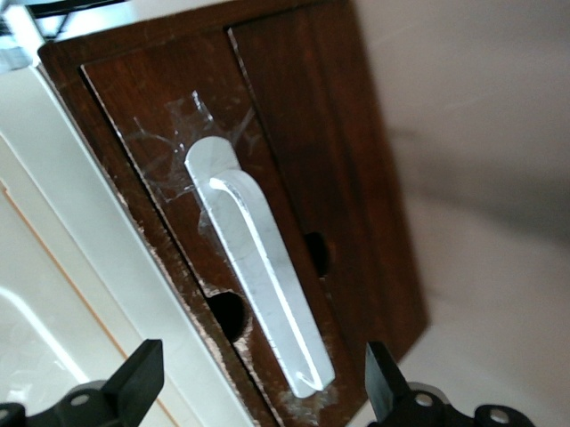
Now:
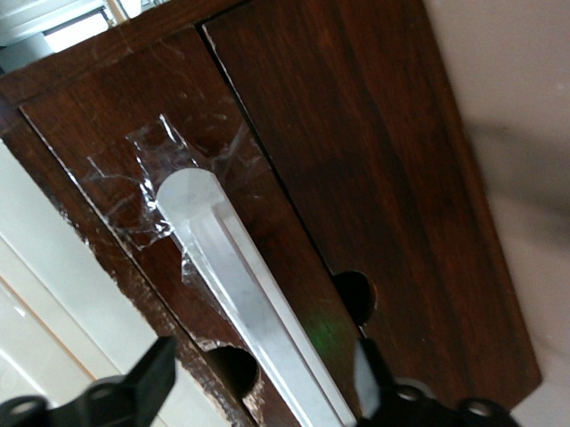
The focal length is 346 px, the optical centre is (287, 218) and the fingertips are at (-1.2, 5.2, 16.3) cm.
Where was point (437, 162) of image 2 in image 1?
[371, 154]
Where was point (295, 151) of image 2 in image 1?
[284, 134]
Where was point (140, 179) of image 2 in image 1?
[173, 141]
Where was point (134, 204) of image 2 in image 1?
[166, 162]
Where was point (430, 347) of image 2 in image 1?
[365, 296]
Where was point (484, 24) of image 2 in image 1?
[403, 61]
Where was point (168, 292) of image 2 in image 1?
[186, 241]
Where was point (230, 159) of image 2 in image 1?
[240, 134]
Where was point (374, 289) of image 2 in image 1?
[331, 248]
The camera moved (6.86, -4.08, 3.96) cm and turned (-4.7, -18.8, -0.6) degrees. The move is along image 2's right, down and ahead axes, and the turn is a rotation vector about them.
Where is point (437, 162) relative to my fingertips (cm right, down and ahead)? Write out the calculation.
In image 1: (371, 154)
Lens distortion: small
Without the rotation = (371, 154) rotated by (4.7, 18.8, 0.6) degrees = (511, 113)
Shift in x = 511 − 437 = 74 px
Pixels from centre = 511 − 287 = 224 px
Depth = (focal length × move right − pixels from centre × move ahead) / shift = (346 × 6.86 − 224 × 3.96) / 74 = (2373.56 − 887.04) / 74 = 1486.52 / 74 = 20.1 cm
Right of the camera = (x − centre x) × depth / focal length = (437 − 287) × 20.1 / 346 = 8.7 cm
Down from the camera = (y − centre y) × depth / focal length = (162 − 218) × 20.1 / 346 = -3.3 cm
From the fingertips = (right, down, depth) − fingertips = (8.7, -3.3, 20.1) − (-1.2, 5.2, 16.3) = (9.9, -8.5, 3.8) cm
Between the fingers? no
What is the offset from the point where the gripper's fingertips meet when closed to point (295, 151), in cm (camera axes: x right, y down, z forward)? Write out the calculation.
In image 1: (284, 134)
Lens distortion: small
Without the rotation = (284, 134) rotated by (4.7, 18.8, 0.6) degrees = (404, 98)
Shift in x = 404 − 295 = 109 px
Pixels from centre = 404 − 287 = 117 px
Depth = (focal length × move right − pixels from centre × move ahead) / shift = (346 × 6.86 − 117 × 3.96) / 109 = (2373.56 − 463.32) / 109 = 1910.24 / 109 = 17.5 cm
Right of the camera = (x − centre x) × depth / focal length = (295 − 287) × 17.5 / 346 = 0.4 cm
Down from the camera = (y − centre y) × depth / focal length = (151 − 218) × 17.5 / 346 = -3.4 cm
From the fingertips = (right, down, depth) − fingertips = (0.4, -3.4, 17.5) − (-1.2, 5.2, 16.3) = (1.6, -8.6, 1.2) cm
Between the fingers? no
